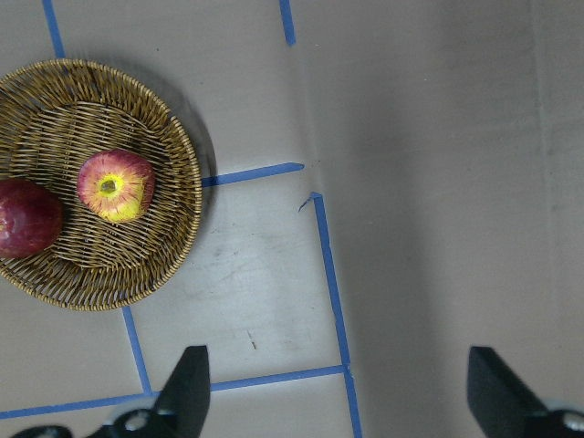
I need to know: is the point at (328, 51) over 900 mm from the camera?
no

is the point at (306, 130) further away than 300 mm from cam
yes

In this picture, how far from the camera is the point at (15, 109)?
~427 mm

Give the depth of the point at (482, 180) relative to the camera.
~444 mm

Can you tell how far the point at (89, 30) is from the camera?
~423 mm

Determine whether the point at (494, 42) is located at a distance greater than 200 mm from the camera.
yes

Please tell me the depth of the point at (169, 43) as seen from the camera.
~423 mm

